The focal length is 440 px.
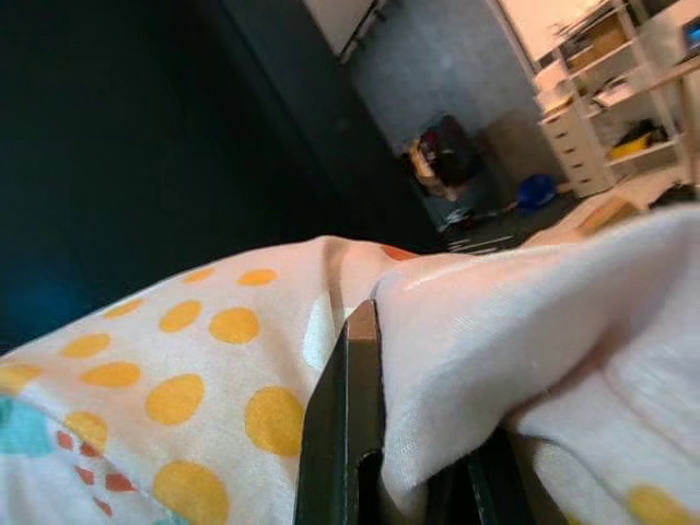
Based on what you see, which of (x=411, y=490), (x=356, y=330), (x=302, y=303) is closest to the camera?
(x=411, y=490)

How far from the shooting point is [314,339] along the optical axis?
10.3 centimetres

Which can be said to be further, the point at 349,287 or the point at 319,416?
the point at 349,287

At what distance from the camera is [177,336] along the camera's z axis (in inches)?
4.25

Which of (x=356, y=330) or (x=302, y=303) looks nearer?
(x=356, y=330)

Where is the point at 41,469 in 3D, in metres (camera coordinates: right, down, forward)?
(-0.072, 0.050, 0.103)

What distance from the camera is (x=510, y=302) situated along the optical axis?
6.1cm

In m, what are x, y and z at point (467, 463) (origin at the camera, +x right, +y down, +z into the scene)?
(0.016, 0.029, 0.062)

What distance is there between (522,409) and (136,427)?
6.8cm

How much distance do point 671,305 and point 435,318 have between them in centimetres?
3.1

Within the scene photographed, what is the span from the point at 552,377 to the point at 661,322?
0.016 m

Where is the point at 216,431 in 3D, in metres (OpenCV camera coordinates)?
(-0.025, 0.032, 0.081)

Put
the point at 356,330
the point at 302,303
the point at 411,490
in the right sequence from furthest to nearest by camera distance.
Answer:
the point at 302,303, the point at 356,330, the point at 411,490

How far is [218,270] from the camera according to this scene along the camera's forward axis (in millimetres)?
142

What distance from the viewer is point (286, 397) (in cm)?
8.7

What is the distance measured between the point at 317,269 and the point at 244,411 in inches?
2.08

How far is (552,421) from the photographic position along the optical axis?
0.062 m

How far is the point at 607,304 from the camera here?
60 millimetres

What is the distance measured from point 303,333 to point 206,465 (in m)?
0.037

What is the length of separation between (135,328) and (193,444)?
0.050 meters

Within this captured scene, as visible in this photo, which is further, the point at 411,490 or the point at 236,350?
the point at 236,350

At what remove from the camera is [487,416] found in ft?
0.200

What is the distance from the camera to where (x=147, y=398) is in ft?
0.295
